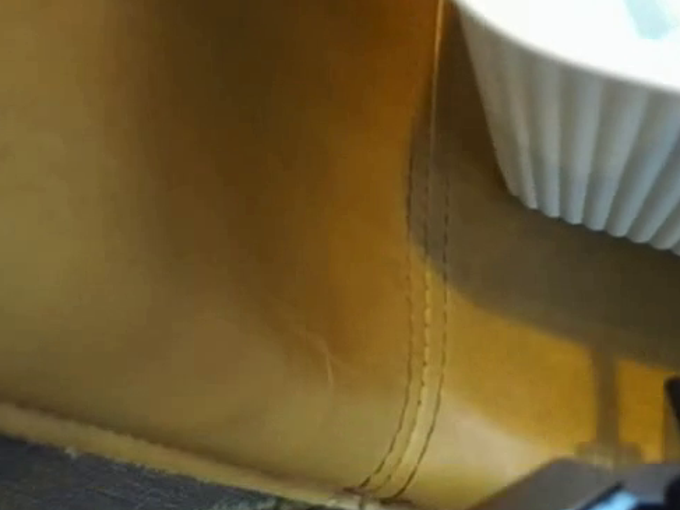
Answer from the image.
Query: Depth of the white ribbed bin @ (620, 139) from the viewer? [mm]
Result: 157
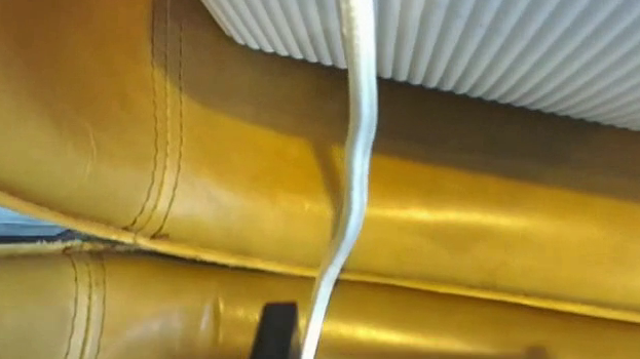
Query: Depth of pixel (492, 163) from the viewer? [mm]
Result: 317
